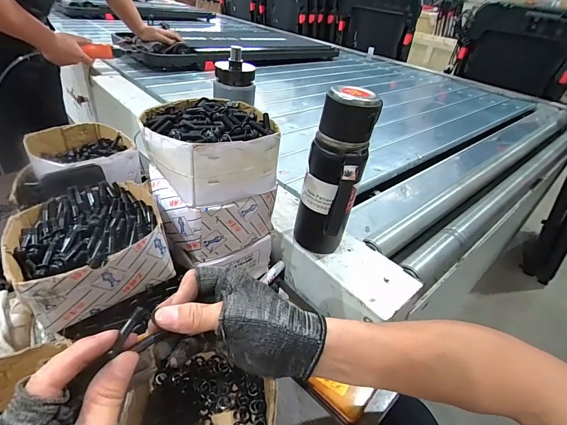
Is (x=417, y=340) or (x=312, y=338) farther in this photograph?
(x=417, y=340)

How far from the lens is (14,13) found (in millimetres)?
819

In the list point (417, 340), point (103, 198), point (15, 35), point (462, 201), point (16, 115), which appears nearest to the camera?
point (417, 340)

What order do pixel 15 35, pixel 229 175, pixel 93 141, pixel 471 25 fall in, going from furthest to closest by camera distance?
pixel 471 25
pixel 15 35
pixel 93 141
pixel 229 175

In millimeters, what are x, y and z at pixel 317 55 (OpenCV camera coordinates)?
(192, -895, 1799)

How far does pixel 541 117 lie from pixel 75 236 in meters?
1.77

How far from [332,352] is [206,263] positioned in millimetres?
209

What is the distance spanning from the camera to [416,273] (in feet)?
1.60

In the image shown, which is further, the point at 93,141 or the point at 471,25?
the point at 471,25

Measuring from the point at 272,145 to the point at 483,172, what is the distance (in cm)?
62.9

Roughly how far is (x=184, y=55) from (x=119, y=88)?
0.31 meters

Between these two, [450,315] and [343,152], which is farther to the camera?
[450,315]

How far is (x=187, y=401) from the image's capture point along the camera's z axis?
1.166 feet

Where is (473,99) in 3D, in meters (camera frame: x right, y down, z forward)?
(0.828, -0.496, 1.401)

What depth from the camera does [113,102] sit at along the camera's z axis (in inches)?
36.75

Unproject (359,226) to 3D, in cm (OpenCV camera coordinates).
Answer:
(14.4, 2.7, 60.7)

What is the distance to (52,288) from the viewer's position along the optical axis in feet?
0.94

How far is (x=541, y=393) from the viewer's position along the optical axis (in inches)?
10.85

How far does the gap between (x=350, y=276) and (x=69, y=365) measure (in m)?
0.35

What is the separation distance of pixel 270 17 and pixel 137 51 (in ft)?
5.23

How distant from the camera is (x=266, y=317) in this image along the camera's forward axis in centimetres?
25.8

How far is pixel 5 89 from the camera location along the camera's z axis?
986 millimetres

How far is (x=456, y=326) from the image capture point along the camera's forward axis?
30.9 centimetres
